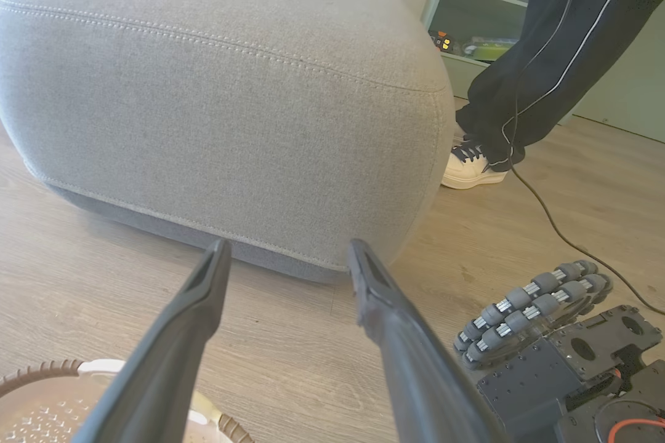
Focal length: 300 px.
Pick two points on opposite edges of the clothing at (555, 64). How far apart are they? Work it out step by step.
True span ≈ 19.8 cm
Endpoints: (521, 33), (585, 92)
Span in pixels = √((585 - 521)² + (92 - 33)²) = 87 px
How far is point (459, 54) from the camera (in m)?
1.52
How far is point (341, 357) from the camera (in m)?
0.42
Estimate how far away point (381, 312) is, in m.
0.08
